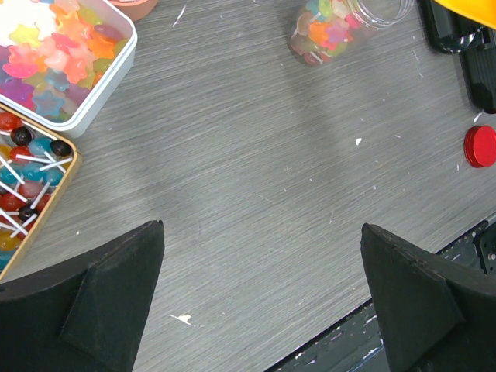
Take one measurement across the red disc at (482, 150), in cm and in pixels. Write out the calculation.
True span: about 6.1 cm
Opposite edges: (482, 125), (482, 167)
Apparent span = 167 - 125 = 42 px
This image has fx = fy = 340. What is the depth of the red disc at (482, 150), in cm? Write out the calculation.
Depth = focal length * true span / apparent span = 340 * 6.1 / 42 = 49.4 cm
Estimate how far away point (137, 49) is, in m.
0.306
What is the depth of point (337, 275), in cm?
40.2
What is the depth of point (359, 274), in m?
0.416
